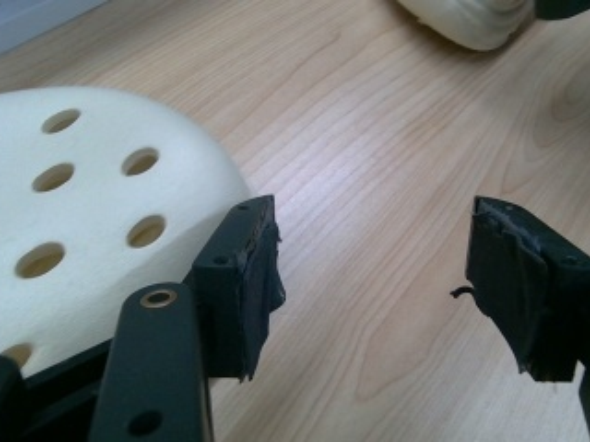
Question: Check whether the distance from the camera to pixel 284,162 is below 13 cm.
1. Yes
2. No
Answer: 2

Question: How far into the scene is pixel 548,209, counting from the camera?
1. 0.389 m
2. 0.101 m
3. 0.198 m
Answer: 3

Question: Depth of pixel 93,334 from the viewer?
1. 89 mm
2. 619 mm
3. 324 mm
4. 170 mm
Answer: 1

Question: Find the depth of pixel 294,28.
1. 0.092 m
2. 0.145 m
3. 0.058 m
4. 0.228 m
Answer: 4

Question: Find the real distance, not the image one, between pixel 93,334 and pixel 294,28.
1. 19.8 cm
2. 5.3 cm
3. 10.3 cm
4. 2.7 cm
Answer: 1

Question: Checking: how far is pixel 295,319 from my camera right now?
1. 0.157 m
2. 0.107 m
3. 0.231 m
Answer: 1

